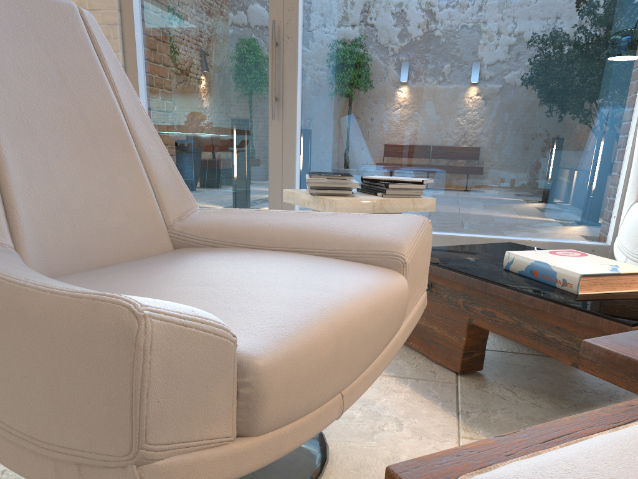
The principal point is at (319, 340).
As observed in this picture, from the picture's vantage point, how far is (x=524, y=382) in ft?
5.70

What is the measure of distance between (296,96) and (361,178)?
1079mm

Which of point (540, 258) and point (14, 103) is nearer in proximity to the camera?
point (14, 103)

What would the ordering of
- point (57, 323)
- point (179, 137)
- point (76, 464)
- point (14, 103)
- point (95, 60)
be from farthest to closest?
point (179, 137)
point (95, 60)
point (14, 103)
point (76, 464)
point (57, 323)

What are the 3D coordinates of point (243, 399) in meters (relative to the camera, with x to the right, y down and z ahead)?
(-0.11, 0.08, 0.76)

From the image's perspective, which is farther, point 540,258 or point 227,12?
point 227,12

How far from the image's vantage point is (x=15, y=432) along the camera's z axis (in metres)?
0.70

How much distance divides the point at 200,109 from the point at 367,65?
106 cm

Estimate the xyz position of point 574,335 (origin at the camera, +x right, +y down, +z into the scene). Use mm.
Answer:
(640, -13, 1362)

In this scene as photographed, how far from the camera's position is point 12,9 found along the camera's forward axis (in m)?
1.17

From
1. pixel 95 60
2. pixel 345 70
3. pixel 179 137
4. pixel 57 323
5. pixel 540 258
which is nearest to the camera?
pixel 57 323

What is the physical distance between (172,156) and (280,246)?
2452mm

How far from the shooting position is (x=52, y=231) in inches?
45.9

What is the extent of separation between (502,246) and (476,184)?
1.16 m

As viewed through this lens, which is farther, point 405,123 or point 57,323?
point 405,123

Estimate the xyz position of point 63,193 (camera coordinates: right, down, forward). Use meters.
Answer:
(-0.56, -0.33, 1.20)

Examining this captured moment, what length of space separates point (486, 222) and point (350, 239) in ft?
6.97

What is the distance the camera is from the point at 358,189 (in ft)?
8.23

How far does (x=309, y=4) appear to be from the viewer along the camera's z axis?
3.03 m

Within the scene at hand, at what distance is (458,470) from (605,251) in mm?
2915

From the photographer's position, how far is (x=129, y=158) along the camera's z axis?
1.35m

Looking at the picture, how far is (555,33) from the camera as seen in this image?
9.24 ft

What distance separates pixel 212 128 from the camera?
133 inches
